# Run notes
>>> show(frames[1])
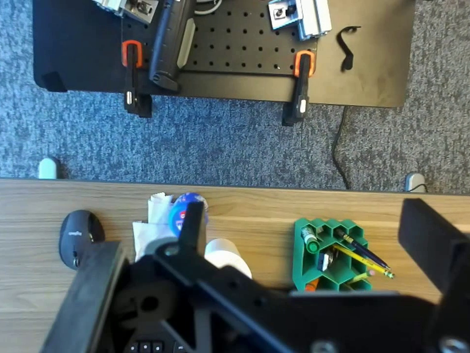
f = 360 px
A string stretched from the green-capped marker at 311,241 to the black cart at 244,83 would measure 266 millimeters.
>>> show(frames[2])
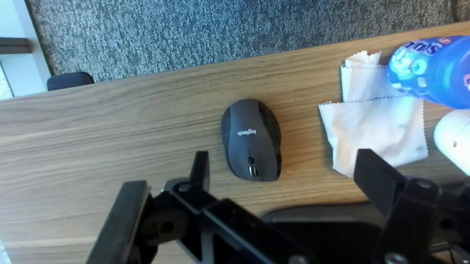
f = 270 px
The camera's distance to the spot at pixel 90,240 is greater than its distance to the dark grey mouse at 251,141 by 126 millimeters.
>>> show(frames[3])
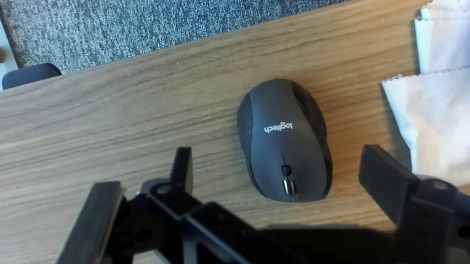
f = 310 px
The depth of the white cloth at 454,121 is 232 millimeters.
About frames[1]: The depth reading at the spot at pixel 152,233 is 597 millimeters.
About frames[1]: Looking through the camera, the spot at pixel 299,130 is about 1309 millimeters away.
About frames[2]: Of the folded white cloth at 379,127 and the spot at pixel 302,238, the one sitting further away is the folded white cloth at 379,127.
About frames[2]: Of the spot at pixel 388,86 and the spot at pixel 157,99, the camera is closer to the spot at pixel 388,86.
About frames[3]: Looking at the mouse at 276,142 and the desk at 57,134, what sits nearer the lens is the mouse.
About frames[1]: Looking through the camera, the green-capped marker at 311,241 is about 524 millimeters away.
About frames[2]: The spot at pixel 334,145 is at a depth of 300 millimeters.
